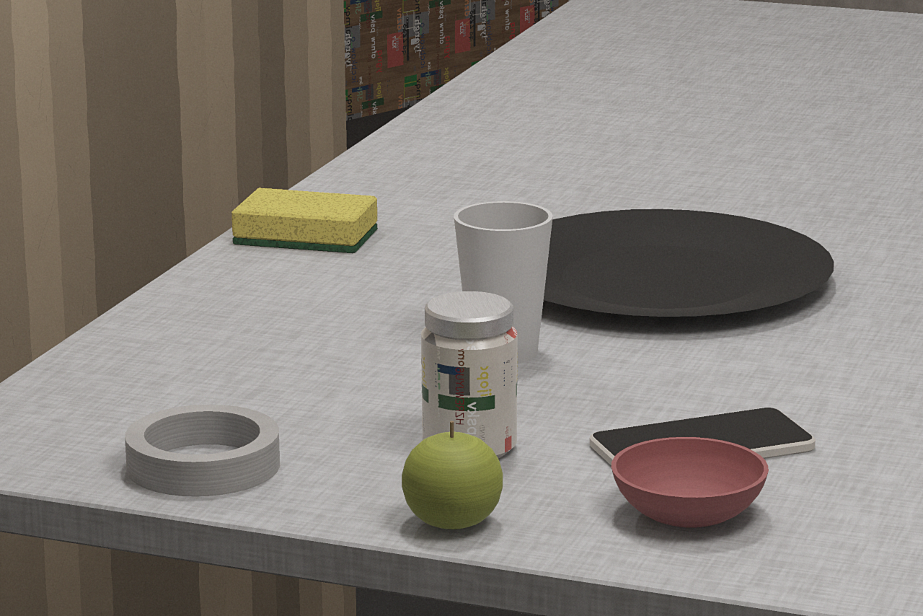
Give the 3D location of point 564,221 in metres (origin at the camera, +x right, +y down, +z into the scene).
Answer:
(0.085, -0.071, 2.235)

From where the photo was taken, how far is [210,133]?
9.673 feet

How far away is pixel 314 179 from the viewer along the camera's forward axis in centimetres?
241.0

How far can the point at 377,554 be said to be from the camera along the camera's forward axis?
1.665 metres

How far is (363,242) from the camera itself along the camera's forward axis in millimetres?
2231

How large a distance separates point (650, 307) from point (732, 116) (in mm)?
576

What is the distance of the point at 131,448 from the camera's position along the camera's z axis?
1.756m

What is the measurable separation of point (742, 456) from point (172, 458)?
1.192 ft

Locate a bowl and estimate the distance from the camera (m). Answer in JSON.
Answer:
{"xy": [689, 480], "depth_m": 1.738}

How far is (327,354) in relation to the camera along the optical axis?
6.520ft

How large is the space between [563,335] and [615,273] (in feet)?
0.454

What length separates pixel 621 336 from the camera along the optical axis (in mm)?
2020

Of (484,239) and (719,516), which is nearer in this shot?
(719,516)

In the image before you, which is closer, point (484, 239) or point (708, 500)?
point (708, 500)

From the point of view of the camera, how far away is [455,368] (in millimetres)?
1763

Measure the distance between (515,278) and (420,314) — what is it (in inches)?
6.03

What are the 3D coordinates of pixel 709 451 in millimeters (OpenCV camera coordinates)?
(159, 92, 1740)

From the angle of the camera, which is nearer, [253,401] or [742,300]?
[253,401]
